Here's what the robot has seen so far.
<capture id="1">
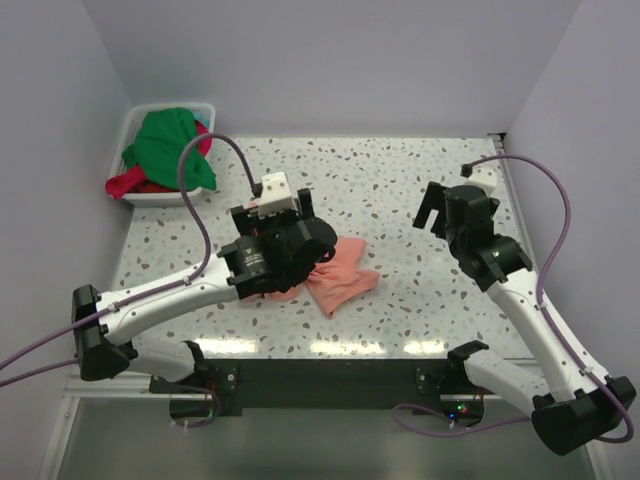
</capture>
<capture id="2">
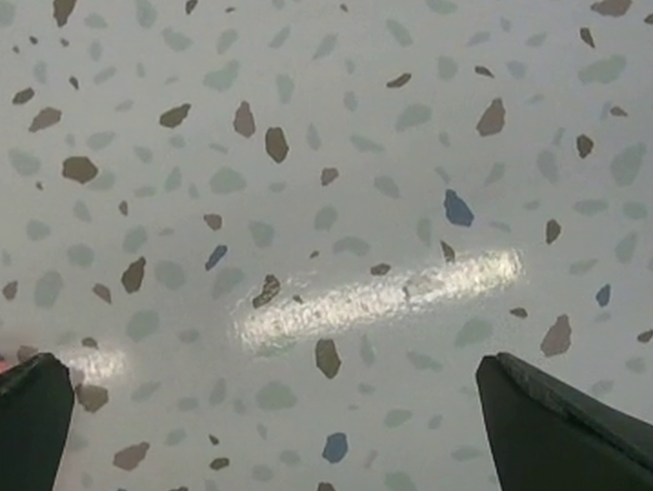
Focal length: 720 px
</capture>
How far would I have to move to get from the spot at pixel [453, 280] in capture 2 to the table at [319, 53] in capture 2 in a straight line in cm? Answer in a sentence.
Between the spot at pixel [453, 280] in capture 2 and the table at [319, 53] in capture 2, the distance is 14.6 centimetres.
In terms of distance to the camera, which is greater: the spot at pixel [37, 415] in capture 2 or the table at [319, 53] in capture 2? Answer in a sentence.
Of the spot at pixel [37, 415] in capture 2 and the table at [319, 53] in capture 2, the one sitting further away is the table at [319, 53] in capture 2.
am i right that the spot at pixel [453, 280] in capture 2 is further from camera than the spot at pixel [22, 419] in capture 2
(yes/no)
Yes
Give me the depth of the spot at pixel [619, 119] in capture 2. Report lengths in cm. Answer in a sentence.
Relative to the camera, the spot at pixel [619, 119] in capture 2 sits at a depth of 38.7 centimetres.
